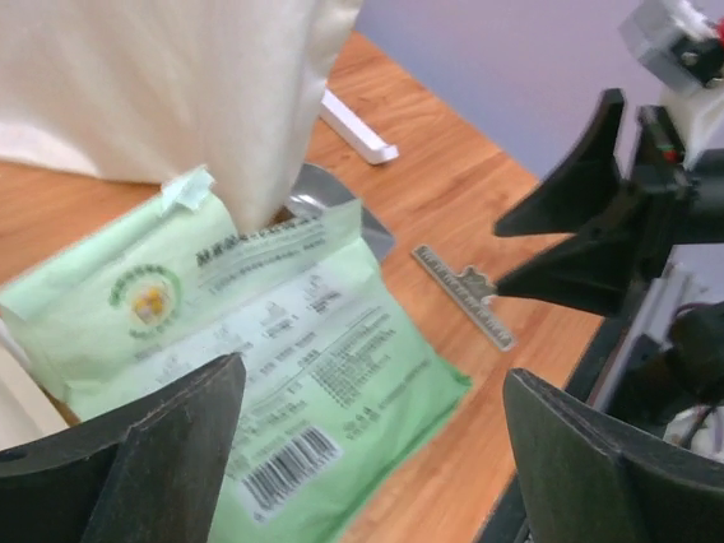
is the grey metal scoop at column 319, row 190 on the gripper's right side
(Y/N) N
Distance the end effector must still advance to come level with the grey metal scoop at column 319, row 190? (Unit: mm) approximately 356 millimeters
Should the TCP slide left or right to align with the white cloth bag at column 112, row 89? left
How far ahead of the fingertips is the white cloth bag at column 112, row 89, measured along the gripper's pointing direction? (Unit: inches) approximately 12.2 inches
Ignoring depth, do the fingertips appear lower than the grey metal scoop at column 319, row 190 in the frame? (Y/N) Y
